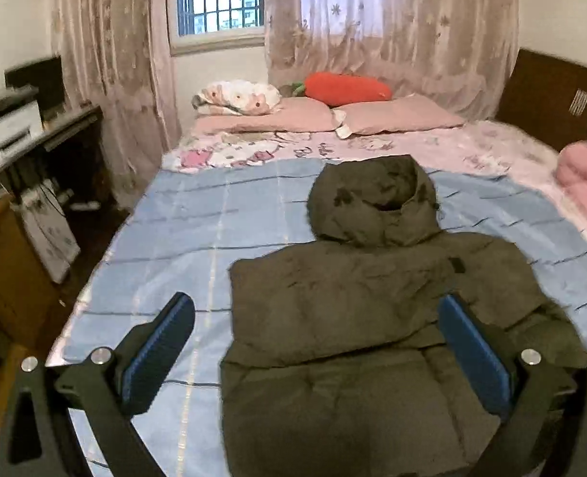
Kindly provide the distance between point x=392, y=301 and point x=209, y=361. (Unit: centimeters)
29.9
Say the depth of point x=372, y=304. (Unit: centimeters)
42.1
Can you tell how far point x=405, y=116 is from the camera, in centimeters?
131.7
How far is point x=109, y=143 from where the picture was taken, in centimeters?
154.9
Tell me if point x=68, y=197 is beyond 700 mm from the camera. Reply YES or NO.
YES
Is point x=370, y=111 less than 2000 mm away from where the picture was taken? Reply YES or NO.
YES
